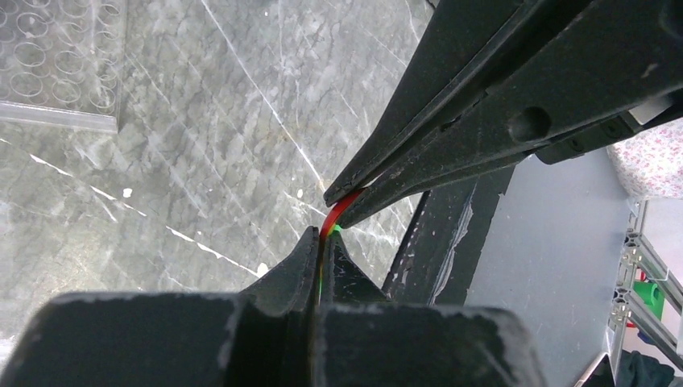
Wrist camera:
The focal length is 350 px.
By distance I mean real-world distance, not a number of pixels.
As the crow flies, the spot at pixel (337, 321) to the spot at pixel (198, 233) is 27.9 cm.
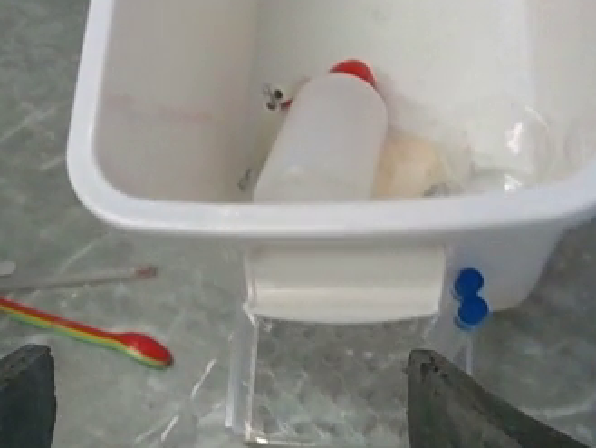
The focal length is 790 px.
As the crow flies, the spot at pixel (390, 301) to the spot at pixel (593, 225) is 19.7 cm.
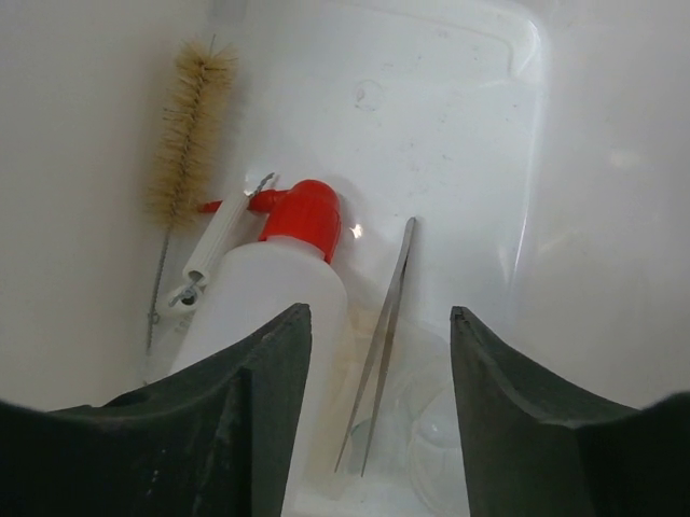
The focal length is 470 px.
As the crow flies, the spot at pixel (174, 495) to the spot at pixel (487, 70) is 23.9 cm.
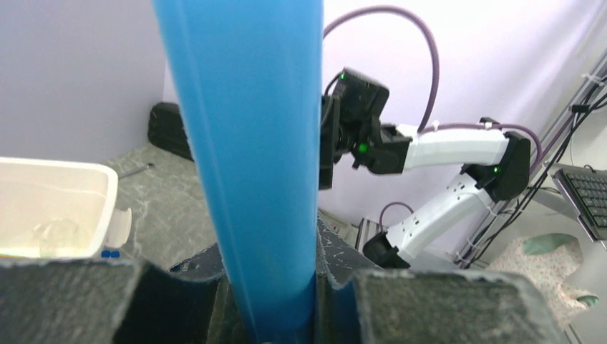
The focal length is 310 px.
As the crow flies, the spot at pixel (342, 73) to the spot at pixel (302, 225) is 37.6 cm.
